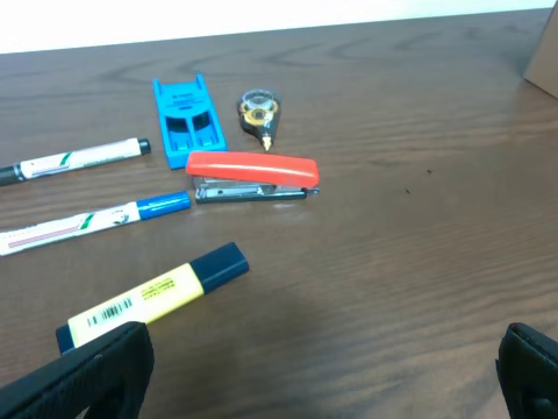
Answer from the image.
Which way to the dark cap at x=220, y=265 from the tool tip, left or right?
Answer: left
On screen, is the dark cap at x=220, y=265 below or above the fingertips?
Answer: above
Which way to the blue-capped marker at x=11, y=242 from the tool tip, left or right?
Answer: left
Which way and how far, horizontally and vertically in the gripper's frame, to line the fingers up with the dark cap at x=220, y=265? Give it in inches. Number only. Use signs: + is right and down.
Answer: (-3, 3)
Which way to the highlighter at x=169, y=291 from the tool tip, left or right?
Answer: left
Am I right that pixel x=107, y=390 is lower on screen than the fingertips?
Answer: yes
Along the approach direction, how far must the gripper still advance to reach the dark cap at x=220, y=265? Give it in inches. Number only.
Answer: 5
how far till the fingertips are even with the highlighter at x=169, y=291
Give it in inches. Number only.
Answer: 5
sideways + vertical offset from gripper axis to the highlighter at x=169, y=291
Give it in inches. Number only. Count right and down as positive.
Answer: (-4, 3)
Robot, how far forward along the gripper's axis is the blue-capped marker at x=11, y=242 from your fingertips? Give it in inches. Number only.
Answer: 6
